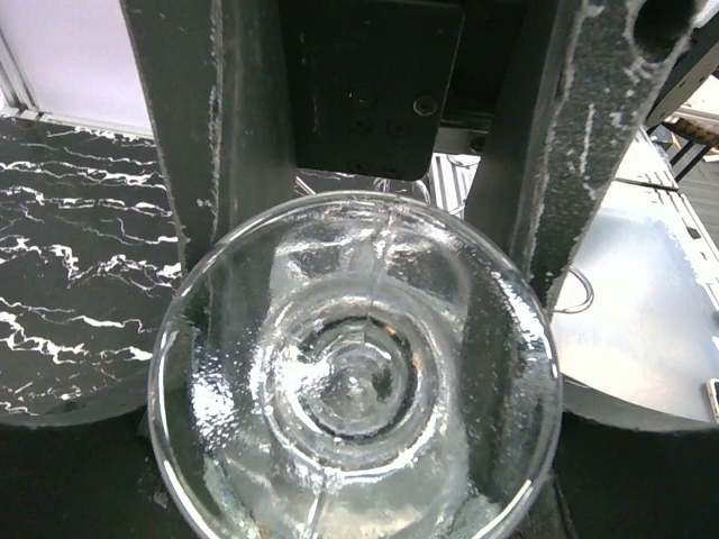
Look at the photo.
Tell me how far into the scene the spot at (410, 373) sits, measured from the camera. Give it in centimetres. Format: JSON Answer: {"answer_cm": 6.3}
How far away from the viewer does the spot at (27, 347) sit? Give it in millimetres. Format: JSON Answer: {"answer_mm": 497}
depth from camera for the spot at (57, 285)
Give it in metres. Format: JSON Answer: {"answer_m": 0.548}
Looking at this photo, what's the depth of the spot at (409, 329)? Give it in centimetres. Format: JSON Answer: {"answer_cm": 6.6}
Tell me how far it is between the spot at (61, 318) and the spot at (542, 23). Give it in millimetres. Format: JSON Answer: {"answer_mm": 609}
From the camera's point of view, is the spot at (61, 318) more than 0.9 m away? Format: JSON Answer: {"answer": false}
